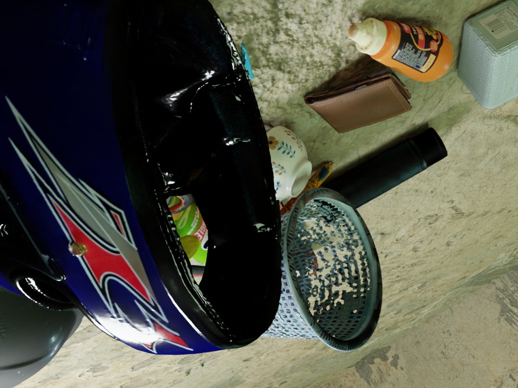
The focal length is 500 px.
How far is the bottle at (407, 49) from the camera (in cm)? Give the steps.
Edge pixels: (347, 34), (453, 58)
Real size across the view ~ 13.4 cm
Size in pixels = sqrt((453 - 347)**2 + (58 - 34)**2) = 109 px
Depth = focal length * real size / size in pixels = 500 * 13.4 / 109 = 61.5 cm
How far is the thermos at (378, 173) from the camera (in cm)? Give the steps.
Edge pixels: (340, 194), (441, 138)
Real size across the view ~ 20.6 cm
Size in pixels = sqrt((441 - 340)**2 + (194 - 138)**2) = 115 px
Depth = focal length * real size / size in pixels = 500 * 20.6 / 115 = 89.6 cm
